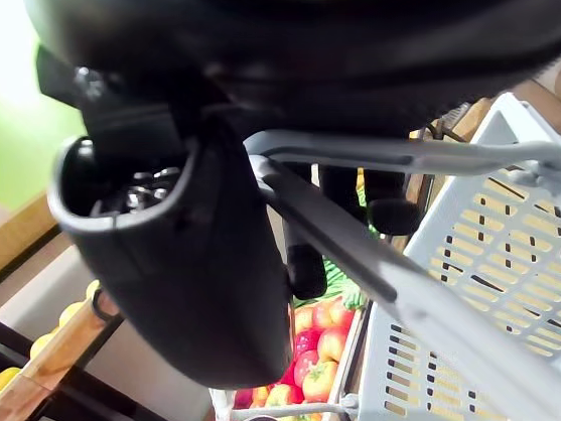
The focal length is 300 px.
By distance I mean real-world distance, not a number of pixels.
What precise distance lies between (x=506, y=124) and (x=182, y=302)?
236 mm

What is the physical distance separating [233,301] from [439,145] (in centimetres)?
7.1

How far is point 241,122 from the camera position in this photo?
6.4cm

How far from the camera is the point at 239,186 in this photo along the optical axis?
64mm

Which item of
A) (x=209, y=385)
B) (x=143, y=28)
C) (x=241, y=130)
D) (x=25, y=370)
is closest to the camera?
(x=143, y=28)

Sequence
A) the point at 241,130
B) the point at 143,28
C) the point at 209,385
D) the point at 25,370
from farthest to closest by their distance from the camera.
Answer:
the point at 25,370 > the point at 209,385 > the point at 241,130 > the point at 143,28

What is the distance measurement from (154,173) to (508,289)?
299 millimetres

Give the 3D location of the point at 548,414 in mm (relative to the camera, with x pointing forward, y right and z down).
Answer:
(51, 48, 37)

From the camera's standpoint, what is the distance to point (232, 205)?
6.2cm

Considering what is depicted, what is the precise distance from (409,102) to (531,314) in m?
0.283

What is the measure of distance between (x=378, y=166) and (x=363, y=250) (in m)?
0.028

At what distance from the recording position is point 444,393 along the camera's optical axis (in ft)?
0.886

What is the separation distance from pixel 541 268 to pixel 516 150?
0.184 meters

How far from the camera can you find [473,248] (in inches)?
9.83

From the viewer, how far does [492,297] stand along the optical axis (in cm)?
26.2

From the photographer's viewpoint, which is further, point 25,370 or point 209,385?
point 25,370

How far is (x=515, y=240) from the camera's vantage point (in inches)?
9.03

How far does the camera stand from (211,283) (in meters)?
0.062

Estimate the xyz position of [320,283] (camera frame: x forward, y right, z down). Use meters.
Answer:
(0.119, 0.016, 0.028)

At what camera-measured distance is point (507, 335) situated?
2.25 inches

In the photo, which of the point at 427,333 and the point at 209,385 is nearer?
the point at 427,333

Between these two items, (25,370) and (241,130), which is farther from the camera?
(25,370)

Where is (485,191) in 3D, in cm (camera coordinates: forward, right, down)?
(23.2, 16.3, -1.5)
